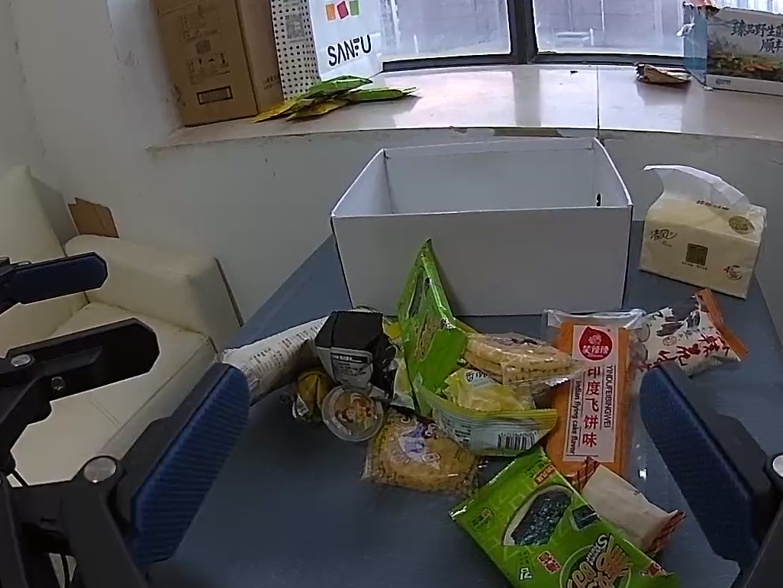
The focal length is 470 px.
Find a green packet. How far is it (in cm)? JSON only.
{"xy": [582, 578], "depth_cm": 20.9}
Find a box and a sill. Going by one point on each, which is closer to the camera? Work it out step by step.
Box: pixel (526, 223), depth ≈ 41.8 cm
Sill: pixel (535, 95), depth ≈ 76.5 cm
Depths: 41.8 < 76.5
Closer to the camera: box
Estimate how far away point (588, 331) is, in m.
0.35
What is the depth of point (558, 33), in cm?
105.3
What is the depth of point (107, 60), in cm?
77.3
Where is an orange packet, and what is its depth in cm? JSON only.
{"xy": [591, 405], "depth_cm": 31.0}
